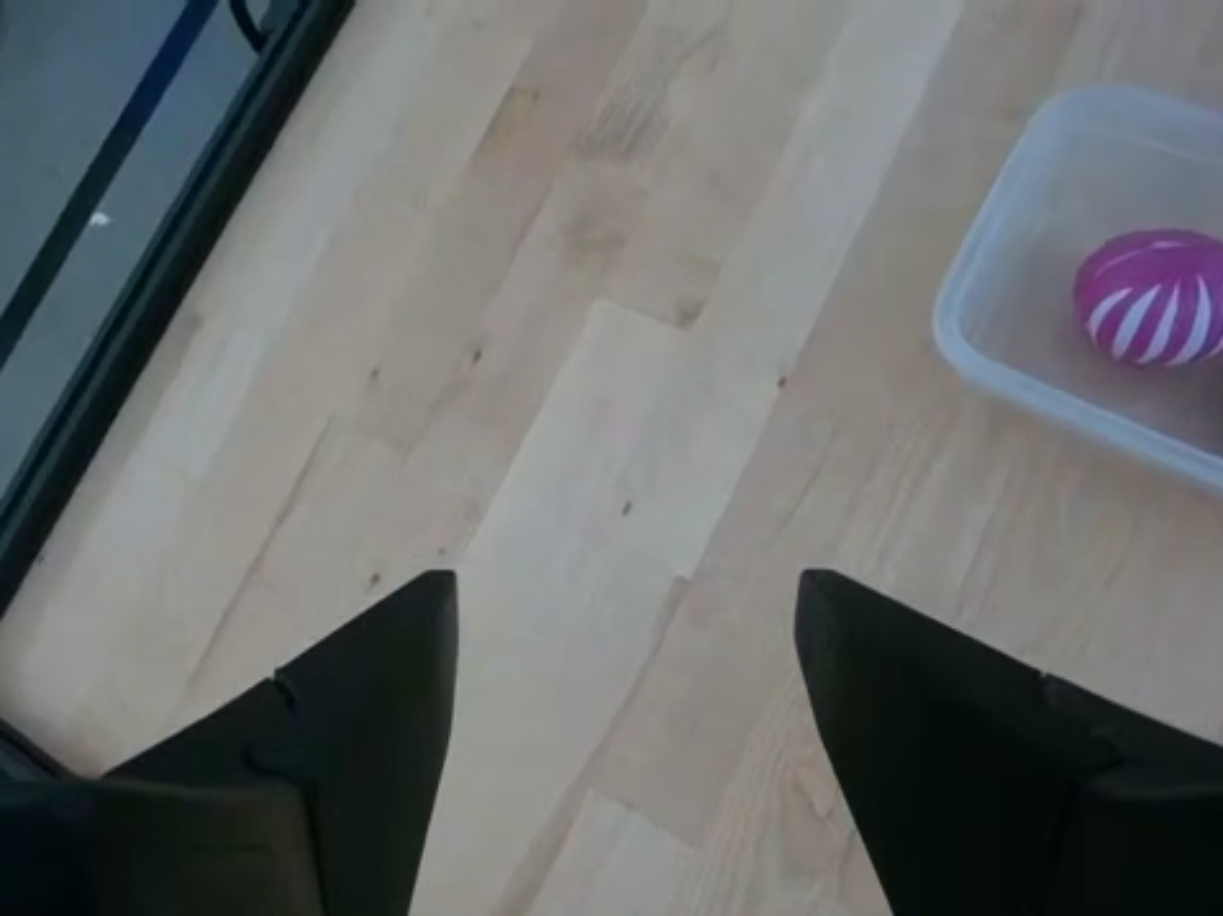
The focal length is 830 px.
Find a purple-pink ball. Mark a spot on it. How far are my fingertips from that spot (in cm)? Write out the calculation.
Where the fingertips would meet: at (635, 615), depth ≈ 11.0 cm
Purple-pink ball: at (1170, 293), depth ≈ 27.5 cm
Forward = object depth - fingertip depth = 27.5 - 11.0 = 16.5 cm
Right of the fingertips ≈ 19.5 cm
Down from the fingertips ≈ -7.8 cm
Total distance = √(forward² + right² + down²) = √(16.5² + 19.5² + (-7.8)²) = 26.7 cm
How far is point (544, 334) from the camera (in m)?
0.38
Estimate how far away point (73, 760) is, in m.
0.39
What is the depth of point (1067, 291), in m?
0.33
